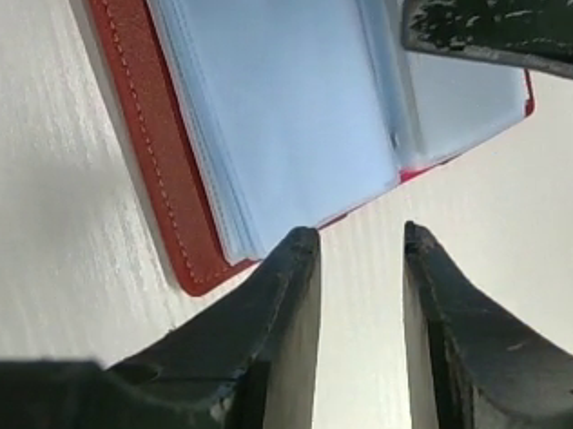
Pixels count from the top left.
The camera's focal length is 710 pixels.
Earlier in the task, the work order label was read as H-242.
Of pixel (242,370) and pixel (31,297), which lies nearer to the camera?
Pixel (242,370)

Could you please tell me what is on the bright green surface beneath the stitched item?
The surface is actually pale, not green.

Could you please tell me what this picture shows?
It shows dark gripper fingers near an open reddish-brown item with stitched edges and pale, translucent sleeves or pages inside, lying on a light surface.

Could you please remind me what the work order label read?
It read H-242.

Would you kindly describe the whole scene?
A reddish-brown item with a stitched border lies on a pale surface, with light bluish sleeves or pages inside it. Two dark gripper fingers reach in from the bottom of the view, and a worn, dark object juts in at the top right.

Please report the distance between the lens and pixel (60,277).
18 centimeters

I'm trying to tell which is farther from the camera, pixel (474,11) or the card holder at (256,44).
The card holder at (256,44)

